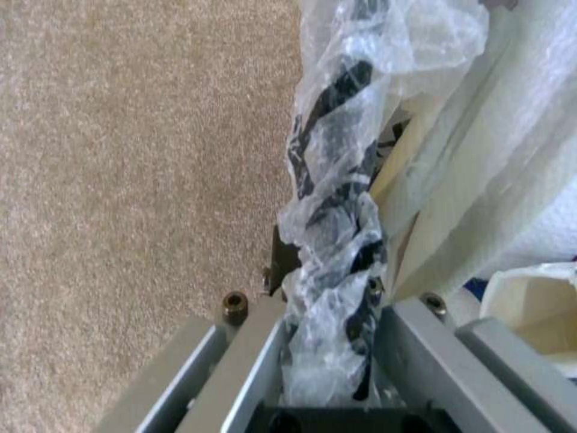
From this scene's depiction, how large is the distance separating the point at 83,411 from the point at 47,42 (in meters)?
0.31

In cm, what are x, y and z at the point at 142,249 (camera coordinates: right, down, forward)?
(-15.6, 2.3, 31.3)

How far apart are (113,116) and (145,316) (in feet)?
0.56

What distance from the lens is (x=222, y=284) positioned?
1.031 ft

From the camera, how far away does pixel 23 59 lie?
0.33 metres

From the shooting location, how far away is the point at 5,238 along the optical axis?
1.003ft

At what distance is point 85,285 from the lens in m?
0.31

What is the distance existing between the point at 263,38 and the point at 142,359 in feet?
0.99

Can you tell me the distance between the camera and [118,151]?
32.2 centimetres

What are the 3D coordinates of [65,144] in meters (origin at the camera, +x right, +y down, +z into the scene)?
(-0.247, -0.063, 0.320)

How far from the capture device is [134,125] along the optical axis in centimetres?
32.7

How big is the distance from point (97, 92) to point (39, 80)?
65 millimetres

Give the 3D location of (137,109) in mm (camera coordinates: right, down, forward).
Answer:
(-170, -94, 328)

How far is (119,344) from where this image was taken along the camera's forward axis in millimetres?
302

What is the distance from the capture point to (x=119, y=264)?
31.0 cm

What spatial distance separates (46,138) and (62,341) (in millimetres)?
168

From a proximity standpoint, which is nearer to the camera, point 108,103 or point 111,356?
point 111,356

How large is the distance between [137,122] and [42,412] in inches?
9.63

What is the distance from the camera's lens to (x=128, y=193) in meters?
0.32

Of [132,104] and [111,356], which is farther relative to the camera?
[132,104]
